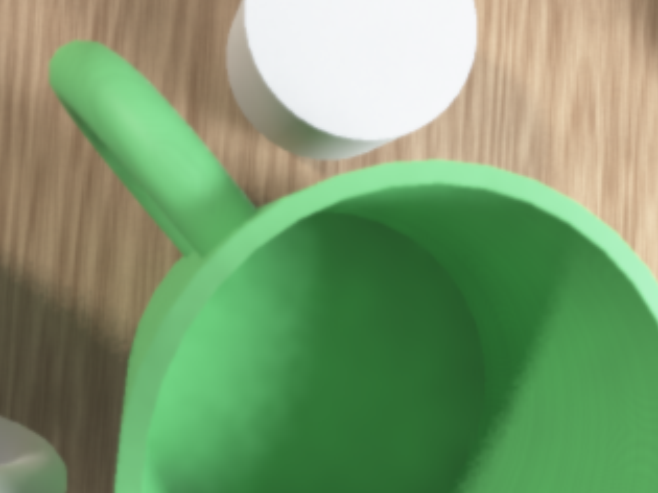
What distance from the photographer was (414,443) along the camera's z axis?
0.634 feet

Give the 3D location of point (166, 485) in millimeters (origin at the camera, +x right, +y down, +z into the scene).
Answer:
(-32, 47, 182)

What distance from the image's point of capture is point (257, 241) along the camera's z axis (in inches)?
4.32

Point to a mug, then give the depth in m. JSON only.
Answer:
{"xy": [387, 360], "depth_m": 0.192}

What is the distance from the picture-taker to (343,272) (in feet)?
0.625

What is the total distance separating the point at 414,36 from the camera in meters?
0.161

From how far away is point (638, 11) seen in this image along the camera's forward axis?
21.0 cm

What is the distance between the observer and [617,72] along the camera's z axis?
0.209 m

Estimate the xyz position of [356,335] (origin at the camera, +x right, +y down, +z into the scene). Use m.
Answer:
(0.006, 0.019, 0.191)

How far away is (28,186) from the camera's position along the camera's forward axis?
7.17 inches

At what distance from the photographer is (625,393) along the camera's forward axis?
137 mm

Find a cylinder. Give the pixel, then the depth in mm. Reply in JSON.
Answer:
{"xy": [349, 32], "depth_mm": 159}
